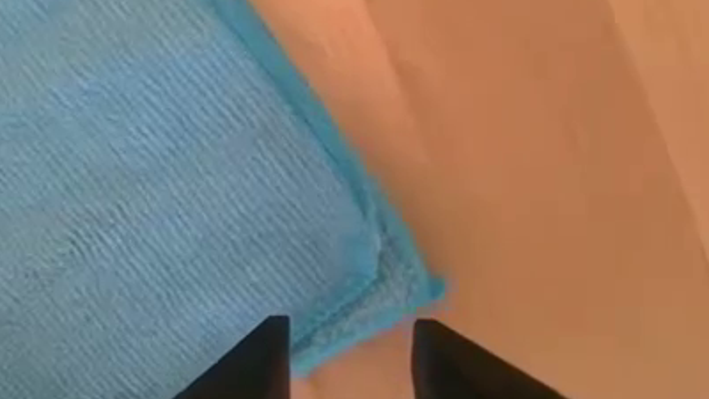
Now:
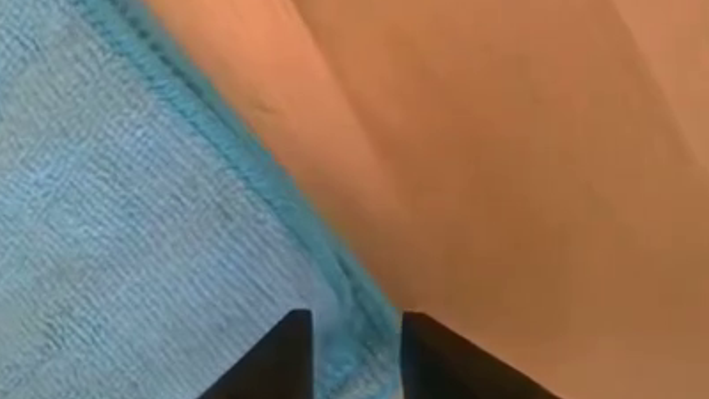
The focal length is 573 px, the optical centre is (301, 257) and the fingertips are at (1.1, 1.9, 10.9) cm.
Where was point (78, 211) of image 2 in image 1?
[123, 121]
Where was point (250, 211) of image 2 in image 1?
[293, 134]
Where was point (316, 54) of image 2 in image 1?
out of view
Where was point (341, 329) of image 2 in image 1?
[363, 244]
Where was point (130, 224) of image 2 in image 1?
[174, 137]
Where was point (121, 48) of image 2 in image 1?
out of view
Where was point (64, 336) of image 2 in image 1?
[90, 244]
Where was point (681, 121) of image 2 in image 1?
[647, 86]
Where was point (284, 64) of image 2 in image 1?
[330, 6]
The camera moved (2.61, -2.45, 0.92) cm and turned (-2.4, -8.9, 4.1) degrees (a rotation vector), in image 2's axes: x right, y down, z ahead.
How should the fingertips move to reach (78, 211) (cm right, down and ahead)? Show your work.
Same point in image 1: (123, 121)
Lens distortion: small
Corrected for the turn = (123, 121) rotated by (2.4, 8.9, -4.1) degrees = (206, 110)
Parallax in x = 206 - 78 = 128 px
Pixels from centre = 206 - 301 = -95 px
Depth = (focal length * move right - pixels from centre * move ahead) / parallax = (573 * 2.61 - (-95) * 0.92) / 128 = (1495.53 - (-87.4)) / 128 = 1582.93 / 128 = 12.4 cm
Right of the camera = (x - centre x) * depth / focal length = (78 - 301) * 12.4 / 573 = -4.8 cm
Down from the camera = (y - centre y) * depth / focal length = (211 - 257) * 12.4 / 573 = -1.0 cm
Offset = (right, down, depth) - fingertips = (-4.8, -1.0, 12.4) - (1.1, 1.9, 10.9) = (-5.9, -2.9, 1.5) cm
If I closed now, would that point be between the fingertips? no
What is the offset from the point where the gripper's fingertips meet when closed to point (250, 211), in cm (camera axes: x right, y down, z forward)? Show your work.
Same point in image 1: (293, 134)
Lens distortion: small
Corrected for the turn = (293, 134) rotated by (2.4, 8.9, -4.1) degrees = (373, 105)
Parallax in x = 373 - 250 = 123 px
Pixels from centre = 373 - 301 = 72 px
Depth = (focal length * move right - pixels from centre * move ahead) / parallax = (573 * 2.61 - 72 * 0.92) / 123 = (1495.53 - 66.24) / 123 = 1429.29 / 123 = 11.6 cm
Right of the camera = (x - centre x) * depth / focal length = (250 - 301) * 11.6 / 573 = -1.0 cm
Down from the camera = (y - centre y) * depth / focal length = (211 - 257) * 11.6 / 573 = -0.9 cm
Offset = (right, down, depth) - fingertips = (-1.0, -0.9, 11.6) - (1.1, 1.9, 10.9) = (-2.1, -2.8, 0.7) cm
If I closed now, would that point be between the fingertips? no
